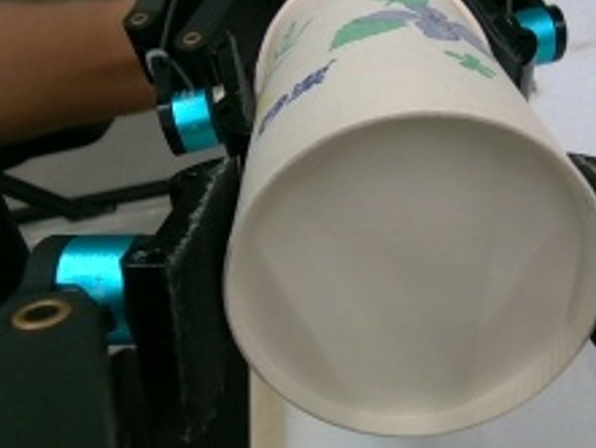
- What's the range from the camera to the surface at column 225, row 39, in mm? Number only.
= 155
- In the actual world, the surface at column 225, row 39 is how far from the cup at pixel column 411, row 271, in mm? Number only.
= 99
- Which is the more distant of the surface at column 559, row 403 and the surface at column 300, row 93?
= surface at column 559, row 403
